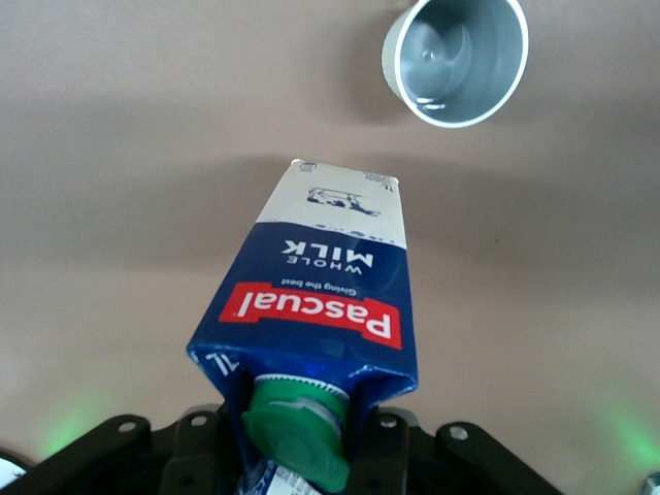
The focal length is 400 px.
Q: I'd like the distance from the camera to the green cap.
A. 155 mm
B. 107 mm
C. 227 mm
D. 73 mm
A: B
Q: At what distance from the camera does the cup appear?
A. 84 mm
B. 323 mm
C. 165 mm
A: B
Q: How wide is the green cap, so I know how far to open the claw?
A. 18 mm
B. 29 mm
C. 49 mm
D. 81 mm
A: B
